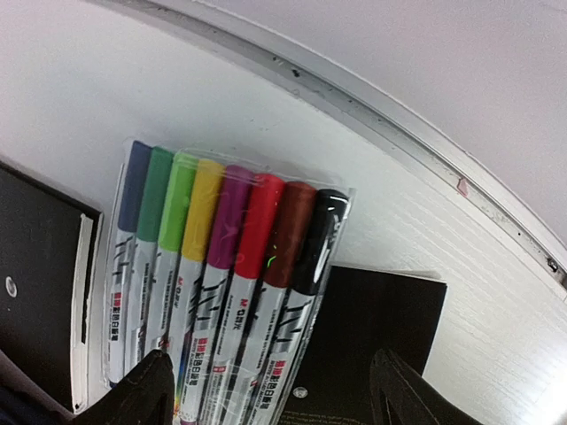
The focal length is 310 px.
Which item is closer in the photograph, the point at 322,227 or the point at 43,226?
the point at 322,227

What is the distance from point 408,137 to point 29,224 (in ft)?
0.693

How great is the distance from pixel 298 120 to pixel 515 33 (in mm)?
133

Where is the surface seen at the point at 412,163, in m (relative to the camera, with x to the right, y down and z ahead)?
(0.059, -0.022, 0.124)

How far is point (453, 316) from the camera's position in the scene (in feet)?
0.403

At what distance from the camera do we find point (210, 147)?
5.41 inches

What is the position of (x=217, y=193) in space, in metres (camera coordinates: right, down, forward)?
(-0.024, -0.008, 0.121)

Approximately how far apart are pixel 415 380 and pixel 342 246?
71 millimetres

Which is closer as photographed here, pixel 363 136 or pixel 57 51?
pixel 363 136

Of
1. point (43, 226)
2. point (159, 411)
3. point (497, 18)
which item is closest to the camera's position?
point (159, 411)

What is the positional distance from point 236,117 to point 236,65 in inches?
1.06

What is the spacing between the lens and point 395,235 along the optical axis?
0.412 feet

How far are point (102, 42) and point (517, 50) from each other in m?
0.238

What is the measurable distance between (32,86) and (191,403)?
234 mm

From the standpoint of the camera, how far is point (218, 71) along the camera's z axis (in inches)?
5.32

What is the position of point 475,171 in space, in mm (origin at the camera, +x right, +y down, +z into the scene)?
(90, -19, 118)

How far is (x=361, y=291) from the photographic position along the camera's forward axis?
126 millimetres

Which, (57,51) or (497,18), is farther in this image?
(57,51)

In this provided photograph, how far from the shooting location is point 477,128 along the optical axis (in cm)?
11.7

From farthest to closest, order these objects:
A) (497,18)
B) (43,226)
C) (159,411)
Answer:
1. (43,226)
2. (497,18)
3. (159,411)

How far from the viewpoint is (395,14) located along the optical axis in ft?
0.396

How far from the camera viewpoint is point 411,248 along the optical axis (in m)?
0.125

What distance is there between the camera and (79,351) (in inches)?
5.88
